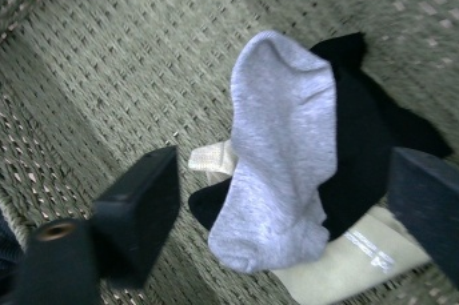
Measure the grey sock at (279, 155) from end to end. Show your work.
True size ~ 12.3 cm
Edges: (263, 268), (296, 42)
Apparent size = sqrt((296 - 263)**2 + (268 - 42)**2) = 228 px
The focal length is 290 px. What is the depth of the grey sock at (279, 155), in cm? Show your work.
Distance from the camera = focal length * true size / apparent size = 290 * 12.3 / 228 = 15.6 cm
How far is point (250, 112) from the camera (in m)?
0.134
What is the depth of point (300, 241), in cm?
15.5
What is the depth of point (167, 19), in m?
0.238
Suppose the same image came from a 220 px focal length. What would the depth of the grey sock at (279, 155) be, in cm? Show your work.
Distance from the camera = focal length * true size / apparent size = 220 * 12.3 / 228 = 11.9 cm
